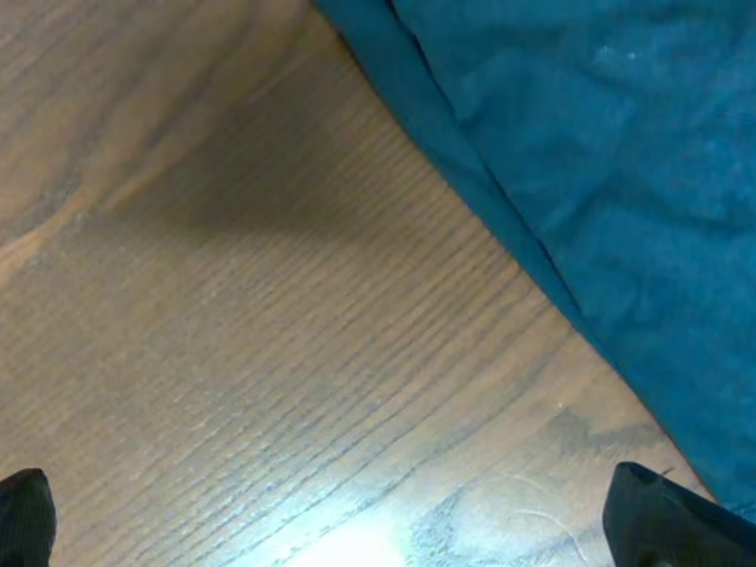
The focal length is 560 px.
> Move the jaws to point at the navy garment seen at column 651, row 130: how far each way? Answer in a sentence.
The end effector points straight at the navy garment after shifting 133 mm right and 43 mm up.
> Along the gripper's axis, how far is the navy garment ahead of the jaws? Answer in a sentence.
Measured along the approach axis, the fingertips are short of the navy garment by 168 mm.
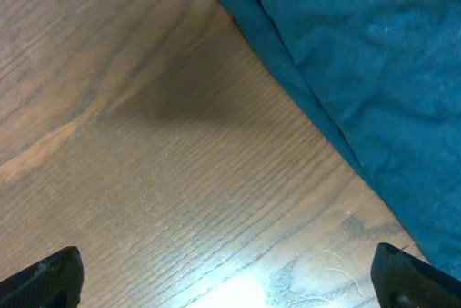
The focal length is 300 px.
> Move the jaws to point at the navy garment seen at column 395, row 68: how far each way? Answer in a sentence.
The end effector points straight at the navy garment after shifting 133 mm right and 43 mm up.
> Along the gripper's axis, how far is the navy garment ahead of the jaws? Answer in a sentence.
Measured along the approach axis, the fingertips are short of the navy garment by 168 mm.
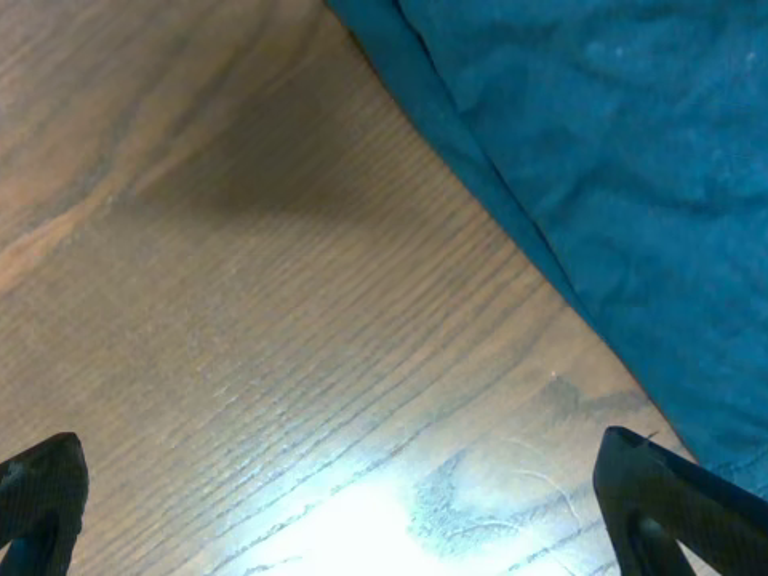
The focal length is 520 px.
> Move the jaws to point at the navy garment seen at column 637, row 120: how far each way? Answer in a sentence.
The end effector points straight at the navy garment after shifting 133 mm right and 43 mm up.
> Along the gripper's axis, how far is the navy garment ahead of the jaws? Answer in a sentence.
Measured along the approach axis, the fingertips are short of the navy garment by 168 mm.
